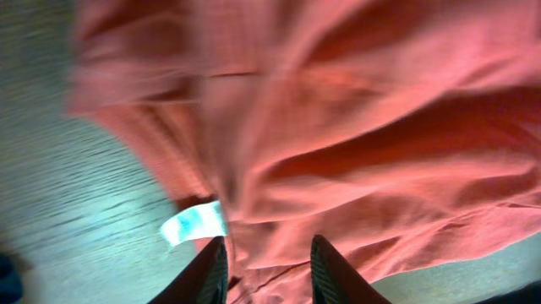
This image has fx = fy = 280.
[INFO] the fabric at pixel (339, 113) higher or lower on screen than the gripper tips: higher
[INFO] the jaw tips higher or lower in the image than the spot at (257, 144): lower
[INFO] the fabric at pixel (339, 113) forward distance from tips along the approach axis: 3.0 cm
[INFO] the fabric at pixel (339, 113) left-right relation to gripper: right
